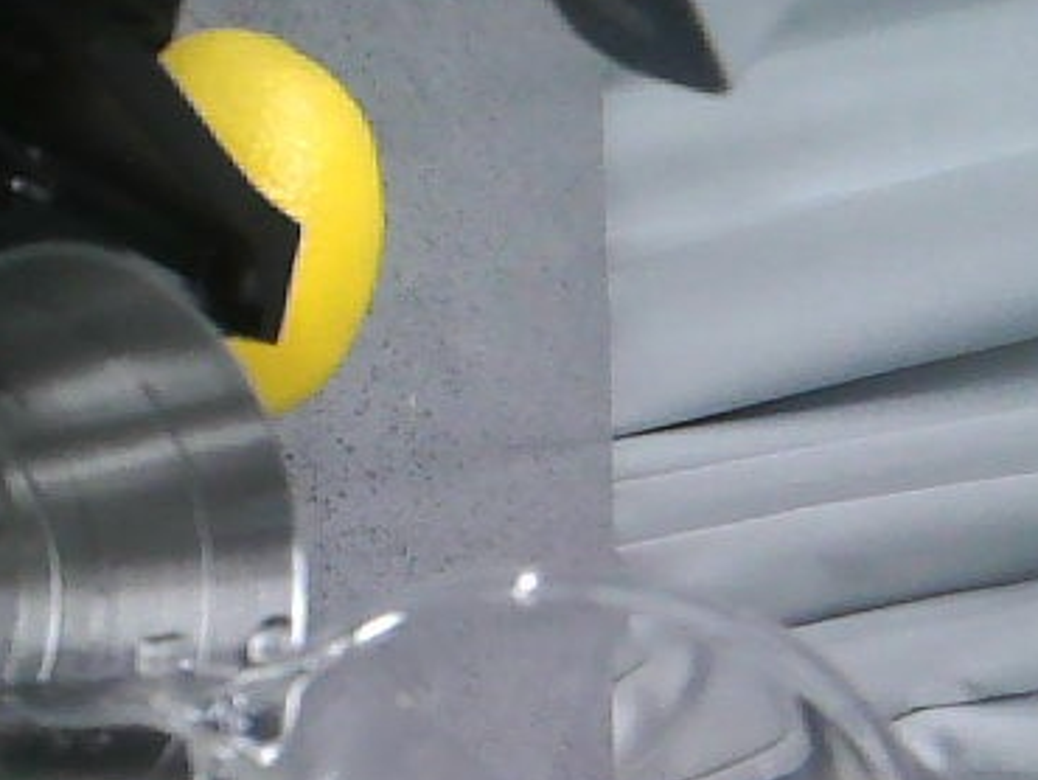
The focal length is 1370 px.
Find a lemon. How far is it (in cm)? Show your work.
Position in the image: (276, 108)
Endpoints: (252, 33), (333, 372)
Size in pixels = sqrt((333 - 252)^2 + (372 - 33)^2) = 349 px
True size: about 6.9 cm
Distance from the camera = focal length * true size / size in pixels = 1370 * 6.9 / 349 = 27.1 cm
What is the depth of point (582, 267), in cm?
65.3
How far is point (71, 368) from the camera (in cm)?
11.1
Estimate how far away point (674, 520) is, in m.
0.641
